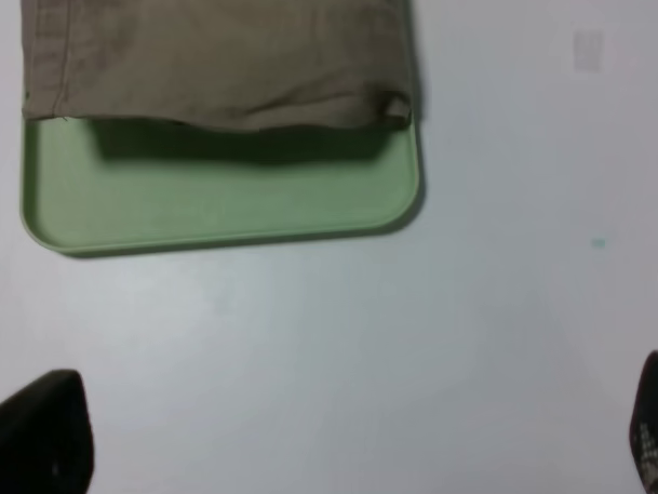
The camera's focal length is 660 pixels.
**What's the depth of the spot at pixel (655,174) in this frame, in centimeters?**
~42.4 cm

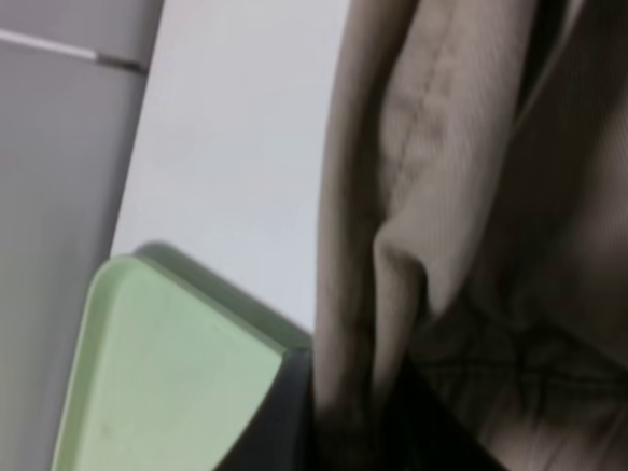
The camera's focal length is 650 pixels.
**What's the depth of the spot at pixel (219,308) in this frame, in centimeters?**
~29.6 cm

